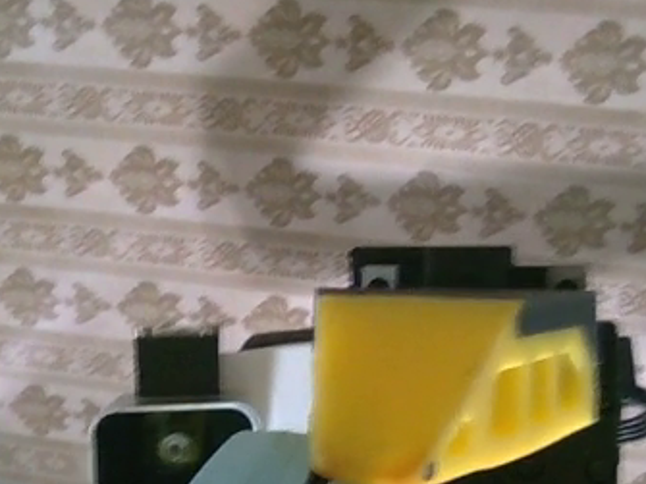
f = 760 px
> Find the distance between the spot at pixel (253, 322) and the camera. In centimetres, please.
It's about 77.0 centimetres away.
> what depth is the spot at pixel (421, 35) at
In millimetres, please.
I'd estimate 653 millimetres.
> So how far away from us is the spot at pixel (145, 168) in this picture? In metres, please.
Estimated at 0.731 metres.
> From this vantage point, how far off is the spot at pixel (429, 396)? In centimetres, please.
Somewhere near 10.7 centimetres.
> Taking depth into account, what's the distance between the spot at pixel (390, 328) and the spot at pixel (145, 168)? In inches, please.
I get 25.5 inches.
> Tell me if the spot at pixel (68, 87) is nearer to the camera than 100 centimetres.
Yes
